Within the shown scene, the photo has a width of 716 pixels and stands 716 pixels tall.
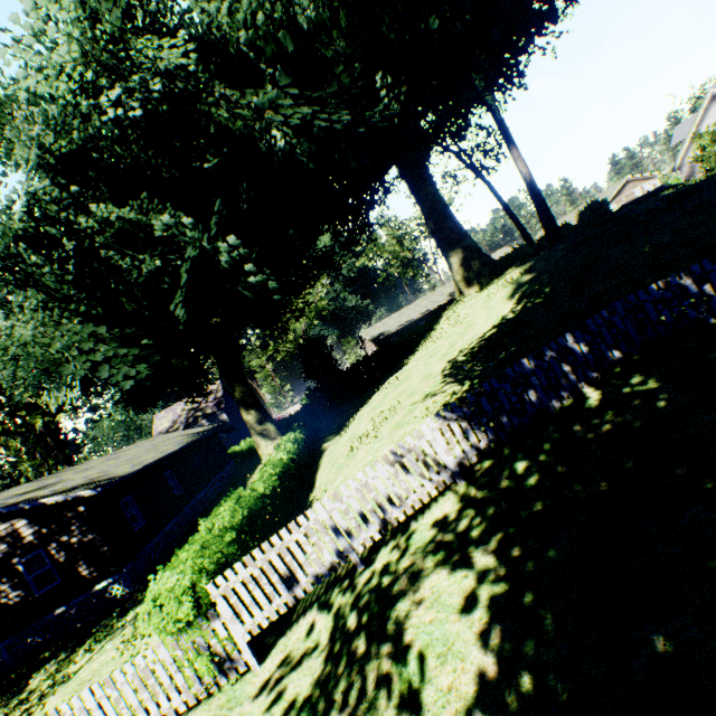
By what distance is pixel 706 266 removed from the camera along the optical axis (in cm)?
713

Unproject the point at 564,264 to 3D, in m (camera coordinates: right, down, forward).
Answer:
(8.84, -4.00, 15.33)

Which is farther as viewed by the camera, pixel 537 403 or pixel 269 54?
pixel 269 54

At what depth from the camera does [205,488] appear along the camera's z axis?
2573 centimetres

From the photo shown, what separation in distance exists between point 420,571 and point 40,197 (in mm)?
18455

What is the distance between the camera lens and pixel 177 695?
6250 mm

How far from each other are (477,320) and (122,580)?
19131 mm

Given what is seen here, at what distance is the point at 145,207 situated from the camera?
13445mm

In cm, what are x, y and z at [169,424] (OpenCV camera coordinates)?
(-2832, 1000, 5378)

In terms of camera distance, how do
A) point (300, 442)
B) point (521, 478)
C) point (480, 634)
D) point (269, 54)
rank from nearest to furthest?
point (480, 634)
point (521, 478)
point (269, 54)
point (300, 442)

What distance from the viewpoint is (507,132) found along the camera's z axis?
21.0m

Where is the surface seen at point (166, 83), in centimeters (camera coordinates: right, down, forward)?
(-765, -1094, 1427)

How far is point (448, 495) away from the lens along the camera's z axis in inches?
281

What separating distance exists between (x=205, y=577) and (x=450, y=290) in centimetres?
5332

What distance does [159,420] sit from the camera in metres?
55.4

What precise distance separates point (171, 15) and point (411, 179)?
44.3ft

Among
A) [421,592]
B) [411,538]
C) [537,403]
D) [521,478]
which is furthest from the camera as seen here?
[537,403]

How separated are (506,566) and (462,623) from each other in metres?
0.98

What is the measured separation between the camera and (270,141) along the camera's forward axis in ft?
55.1

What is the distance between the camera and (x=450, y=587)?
5.29m

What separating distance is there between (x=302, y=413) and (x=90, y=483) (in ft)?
59.0

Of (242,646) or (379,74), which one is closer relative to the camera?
(242,646)

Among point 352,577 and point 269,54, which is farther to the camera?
point 269,54
